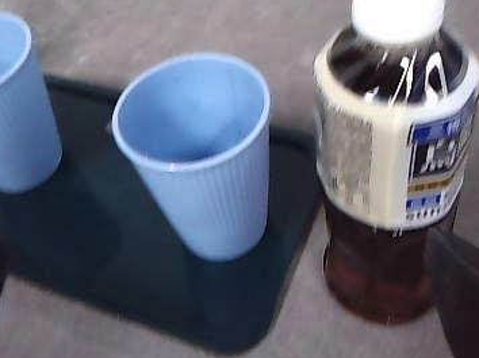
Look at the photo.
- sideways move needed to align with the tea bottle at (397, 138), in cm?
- Right 6.5 cm.
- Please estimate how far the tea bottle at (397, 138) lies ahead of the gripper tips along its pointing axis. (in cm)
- 9.6 cm.
